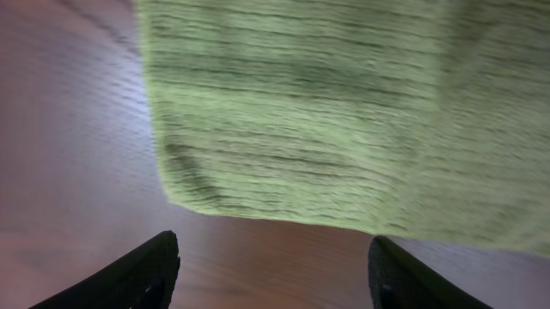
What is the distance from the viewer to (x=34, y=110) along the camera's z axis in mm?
165

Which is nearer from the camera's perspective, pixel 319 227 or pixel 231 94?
pixel 231 94

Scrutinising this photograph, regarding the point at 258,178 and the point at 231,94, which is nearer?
the point at 231,94

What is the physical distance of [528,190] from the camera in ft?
0.598

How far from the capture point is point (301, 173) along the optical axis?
182 millimetres

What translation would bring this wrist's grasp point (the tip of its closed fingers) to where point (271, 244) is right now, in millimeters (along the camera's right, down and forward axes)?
(-1, 38, 127)

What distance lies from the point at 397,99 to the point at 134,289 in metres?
0.147

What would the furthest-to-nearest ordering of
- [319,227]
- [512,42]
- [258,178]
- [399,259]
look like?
1. [319,227]
2. [258,178]
3. [512,42]
4. [399,259]

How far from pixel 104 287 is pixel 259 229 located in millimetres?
160

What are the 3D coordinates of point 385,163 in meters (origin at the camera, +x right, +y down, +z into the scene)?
(0.071, 0.007, 0.175)

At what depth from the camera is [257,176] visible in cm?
18.5

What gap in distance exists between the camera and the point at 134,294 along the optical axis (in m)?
0.068

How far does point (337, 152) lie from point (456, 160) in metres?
0.075

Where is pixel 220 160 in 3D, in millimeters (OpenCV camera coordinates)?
(-33, 5, 179)

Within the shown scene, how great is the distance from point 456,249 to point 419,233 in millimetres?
38

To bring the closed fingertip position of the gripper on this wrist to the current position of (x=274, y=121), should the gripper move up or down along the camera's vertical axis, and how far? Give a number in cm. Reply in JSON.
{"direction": "up", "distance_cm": 5.3}

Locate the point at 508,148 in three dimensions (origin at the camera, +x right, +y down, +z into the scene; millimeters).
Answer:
(142, -3, 166)

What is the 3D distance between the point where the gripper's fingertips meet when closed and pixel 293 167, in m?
0.090

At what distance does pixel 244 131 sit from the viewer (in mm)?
167

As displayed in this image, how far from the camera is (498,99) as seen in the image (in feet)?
0.492

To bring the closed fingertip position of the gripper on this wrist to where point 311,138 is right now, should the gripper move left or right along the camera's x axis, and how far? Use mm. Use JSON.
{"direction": "right", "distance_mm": 24}

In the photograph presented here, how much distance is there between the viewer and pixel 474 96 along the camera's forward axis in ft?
0.490

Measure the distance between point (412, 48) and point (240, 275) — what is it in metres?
0.218

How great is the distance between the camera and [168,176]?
0.617ft

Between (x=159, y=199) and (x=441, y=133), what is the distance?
189 millimetres

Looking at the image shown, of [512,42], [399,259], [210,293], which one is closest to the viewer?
[399,259]

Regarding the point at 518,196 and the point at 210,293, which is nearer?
the point at 518,196
